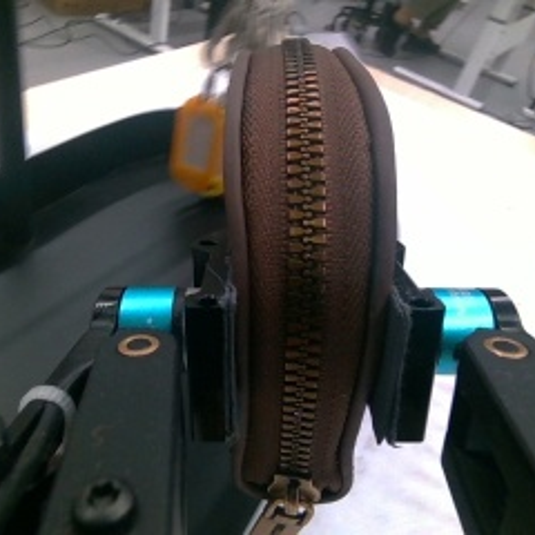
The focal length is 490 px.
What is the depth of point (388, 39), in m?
2.932
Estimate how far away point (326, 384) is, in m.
0.086
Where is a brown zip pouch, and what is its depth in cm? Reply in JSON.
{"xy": [308, 172], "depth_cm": 8.1}
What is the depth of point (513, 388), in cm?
6.4
